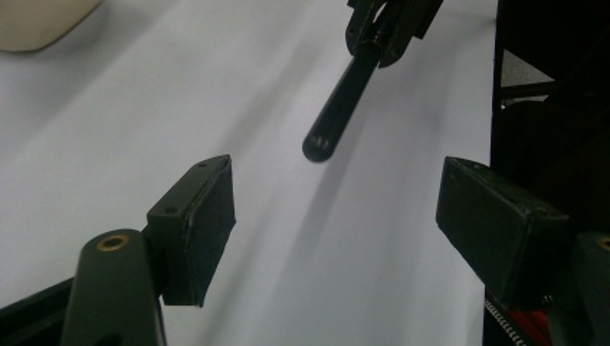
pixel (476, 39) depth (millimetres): 299
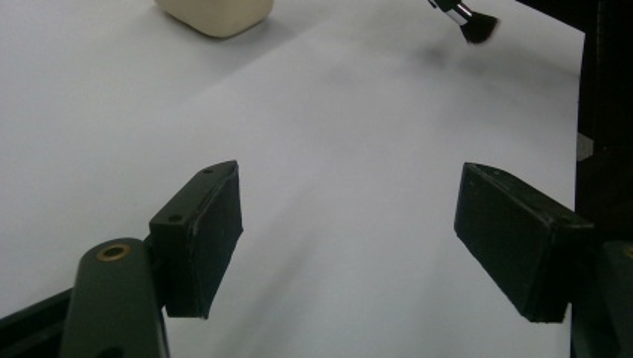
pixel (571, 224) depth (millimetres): 67
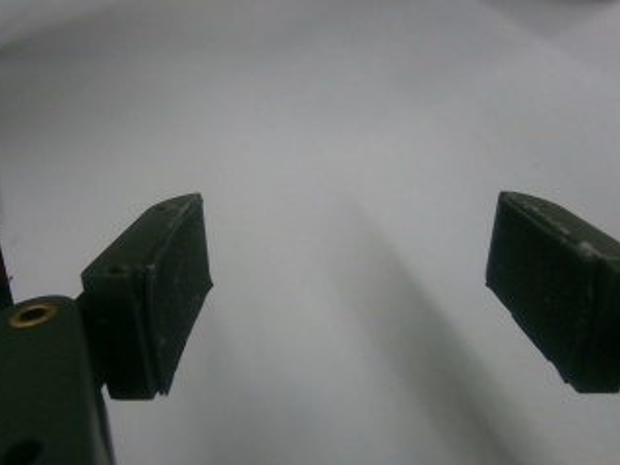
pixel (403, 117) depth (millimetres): 182
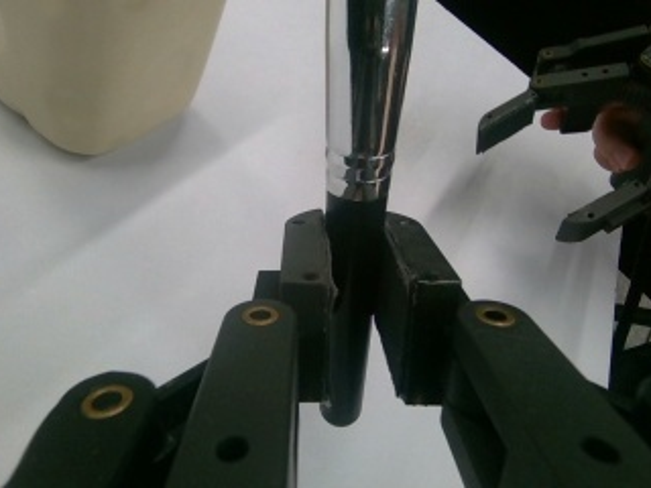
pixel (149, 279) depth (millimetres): 176
